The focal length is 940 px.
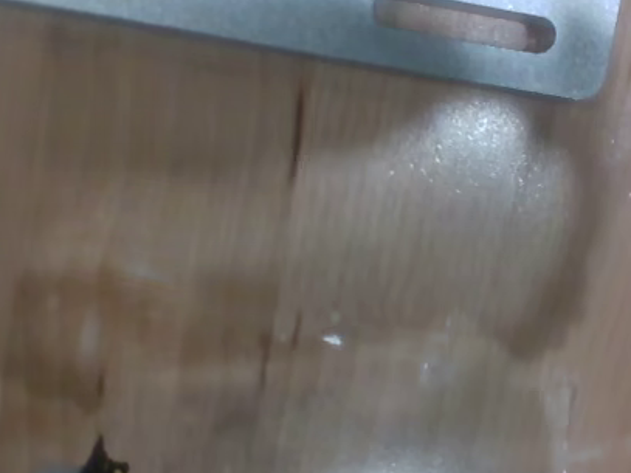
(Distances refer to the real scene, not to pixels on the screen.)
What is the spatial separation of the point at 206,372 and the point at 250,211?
30 millimetres

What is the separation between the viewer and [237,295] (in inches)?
6.54

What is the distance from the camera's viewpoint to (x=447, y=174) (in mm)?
165

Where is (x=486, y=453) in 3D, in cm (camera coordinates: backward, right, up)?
(-17.4, 3.2, -4.0)

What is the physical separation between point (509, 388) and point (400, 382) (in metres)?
0.02

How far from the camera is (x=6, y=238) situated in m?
0.16

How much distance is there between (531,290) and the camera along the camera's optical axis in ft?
0.56

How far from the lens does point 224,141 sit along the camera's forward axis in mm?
162

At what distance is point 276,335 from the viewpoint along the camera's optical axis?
0.17 metres

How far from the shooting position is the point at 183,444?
6.67 inches

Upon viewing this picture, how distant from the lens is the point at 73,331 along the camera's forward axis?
0.17 meters

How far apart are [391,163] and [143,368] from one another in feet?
0.18

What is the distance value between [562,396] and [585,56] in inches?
2.45

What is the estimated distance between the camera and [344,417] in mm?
171

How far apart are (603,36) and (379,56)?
39 mm

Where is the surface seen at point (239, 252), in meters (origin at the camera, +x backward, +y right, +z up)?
(-0.165, -0.013, -0.003)

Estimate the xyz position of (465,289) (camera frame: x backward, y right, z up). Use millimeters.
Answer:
(-169, 27, -10)

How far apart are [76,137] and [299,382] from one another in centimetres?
5.7
